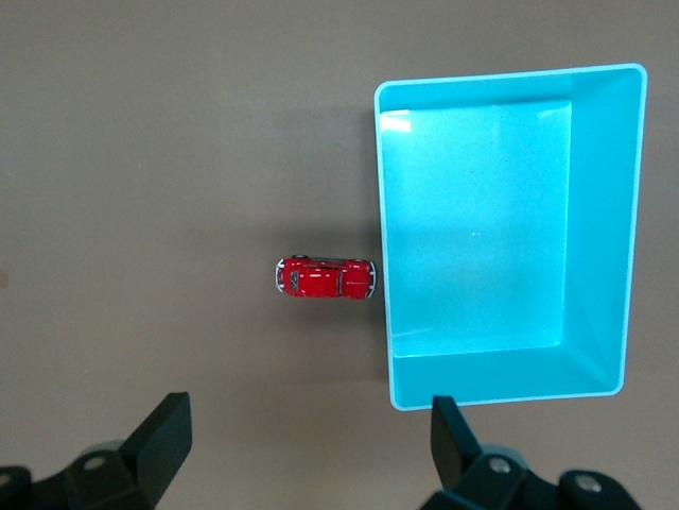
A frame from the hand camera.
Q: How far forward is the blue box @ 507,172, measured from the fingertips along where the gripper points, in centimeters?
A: 32.3 cm.
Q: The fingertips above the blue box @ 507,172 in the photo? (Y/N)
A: N.
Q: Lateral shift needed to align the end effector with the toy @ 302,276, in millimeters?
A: Left: 30 mm.
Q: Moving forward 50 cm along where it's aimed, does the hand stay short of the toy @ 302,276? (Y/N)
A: N.
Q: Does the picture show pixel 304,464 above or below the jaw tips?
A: Below.
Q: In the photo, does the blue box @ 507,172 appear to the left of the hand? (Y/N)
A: N.
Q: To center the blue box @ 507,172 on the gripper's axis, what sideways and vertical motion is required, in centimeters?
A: Right: 20.5 cm, up: 12.0 cm.
